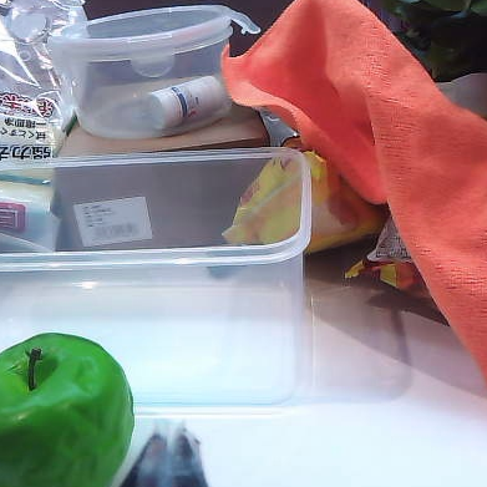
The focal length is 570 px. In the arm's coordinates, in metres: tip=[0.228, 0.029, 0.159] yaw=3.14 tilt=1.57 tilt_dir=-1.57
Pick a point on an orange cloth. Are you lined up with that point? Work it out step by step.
Orange cloth: at (410, 165)
Going straight down, the gripper lands: below the picture
Offset right in the picture ≈ 0.111 m
Offset up in the picture ≈ 0.212 m
Picture right, in the arm's axes = (cos(yaw), sin(yaw)) = (cos(3.14), sin(3.14)) = (-1.000, 0.002)
Picture up, in the arm's axes = (-sin(yaw), cos(yaw)) = (-0.002, -1.000)
Move = offset right · picture right + offset up · picture up = 0.111 · (-1.000, 0.002) + 0.212 · (-0.002, -1.000) = (-0.111, -0.212) m
New position = tip + move = (0.228, 0.029) + (-0.111, -0.212) = (0.117, -0.183) m
Distance to move = √((-0.111)² + (-0.212)²) = 0.239 m
Lined up (within 0.02 m)? 0.239 ≥ 0.02, so no
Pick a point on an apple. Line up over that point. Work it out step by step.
Apple: at (42, 426)
Going straight down, the gripper lands: below the picture
Offset right in the picture ≈ -0.076 m
Offset up in the picture ≈ 0.097 m
Picture right, in the arm's axes = (cos(yaw), sin(yaw)) = (cos(3.14), sin(3.14)) = (-1.000, 0.002)
Picture up, in the arm's axes = (-sin(yaw), cos(yaw)) = (-0.002, -1.000)
Move = offset right · picture right + offset up · picture up = -0.076 · (-1.000, 0.002) + 0.097 · (-0.002, -1.000) = (0.076, -0.097) m
New position = tip + move = (0.228, 0.029) + (0.076, -0.097) = (0.304, -0.068) m
Distance to move = √(0.076² + (-0.097)²) = 0.123 m
Lined up before moving (within 0.02 m)? 0.123 ≥ 0.02, so no
